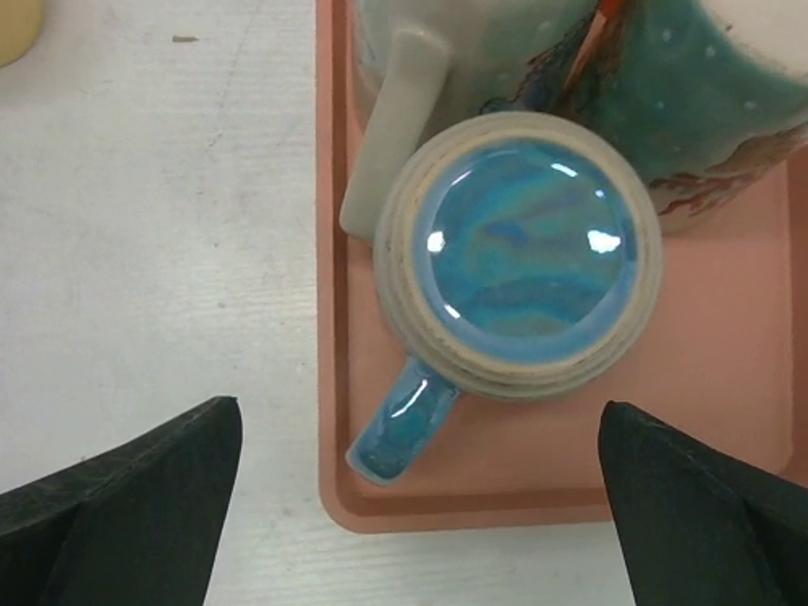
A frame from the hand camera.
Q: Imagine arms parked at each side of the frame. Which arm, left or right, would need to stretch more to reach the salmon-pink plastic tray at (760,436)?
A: left
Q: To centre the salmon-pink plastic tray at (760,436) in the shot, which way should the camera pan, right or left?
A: right
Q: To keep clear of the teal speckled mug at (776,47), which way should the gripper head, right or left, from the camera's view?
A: left
